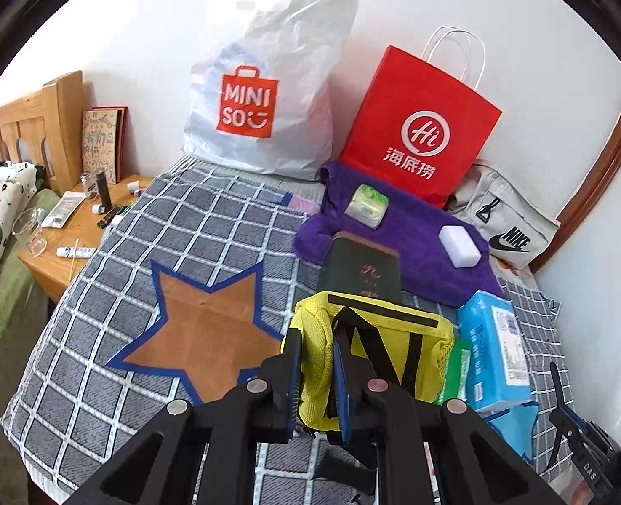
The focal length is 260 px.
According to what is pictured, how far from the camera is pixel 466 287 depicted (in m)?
0.378

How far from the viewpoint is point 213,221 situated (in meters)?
0.318

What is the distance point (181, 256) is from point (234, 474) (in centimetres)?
26.7

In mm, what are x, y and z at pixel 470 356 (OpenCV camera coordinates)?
(210, 133, 272)

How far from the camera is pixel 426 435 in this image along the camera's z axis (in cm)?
5.7

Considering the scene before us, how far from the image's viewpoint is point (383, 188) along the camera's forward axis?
449 millimetres

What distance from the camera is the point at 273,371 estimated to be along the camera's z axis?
81 mm

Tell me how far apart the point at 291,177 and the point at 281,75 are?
0.608 feet

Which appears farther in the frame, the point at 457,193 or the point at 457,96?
the point at 457,193

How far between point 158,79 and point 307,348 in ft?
2.151

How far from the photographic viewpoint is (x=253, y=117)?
315 millimetres

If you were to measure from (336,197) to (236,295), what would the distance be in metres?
0.232

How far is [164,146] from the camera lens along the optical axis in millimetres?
551

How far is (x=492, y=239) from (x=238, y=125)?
0.542 metres

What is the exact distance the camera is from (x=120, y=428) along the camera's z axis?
132 millimetres

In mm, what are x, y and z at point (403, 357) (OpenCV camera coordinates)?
(51, 56, 126)

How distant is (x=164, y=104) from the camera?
472 mm

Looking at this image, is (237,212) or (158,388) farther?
(237,212)

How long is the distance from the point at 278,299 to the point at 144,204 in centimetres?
22.3

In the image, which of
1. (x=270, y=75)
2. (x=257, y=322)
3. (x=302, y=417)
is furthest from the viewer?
(x=270, y=75)

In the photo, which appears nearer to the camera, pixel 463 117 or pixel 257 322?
pixel 257 322

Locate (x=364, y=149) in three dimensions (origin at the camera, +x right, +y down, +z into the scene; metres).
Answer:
(0.093, -0.182, 0.424)

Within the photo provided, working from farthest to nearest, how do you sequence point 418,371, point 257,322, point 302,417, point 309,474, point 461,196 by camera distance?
point 461,196 > point 257,322 > point 309,474 > point 418,371 > point 302,417
